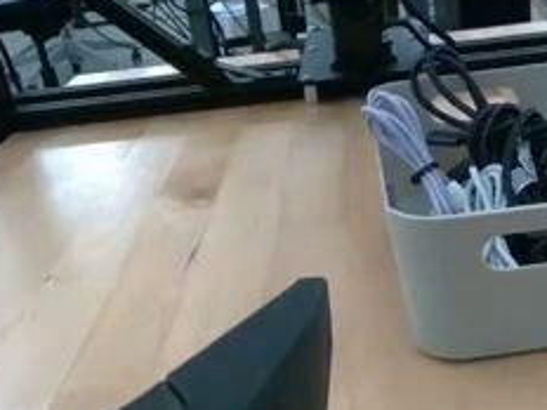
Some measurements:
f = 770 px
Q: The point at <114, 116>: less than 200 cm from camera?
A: yes
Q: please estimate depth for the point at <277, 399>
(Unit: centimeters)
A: 7.6 cm
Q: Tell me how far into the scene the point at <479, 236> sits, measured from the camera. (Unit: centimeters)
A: 32.9 cm
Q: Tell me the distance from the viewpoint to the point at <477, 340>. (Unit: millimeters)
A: 353 mm
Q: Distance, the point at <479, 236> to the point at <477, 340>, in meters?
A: 0.056 m
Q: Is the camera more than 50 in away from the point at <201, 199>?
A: no
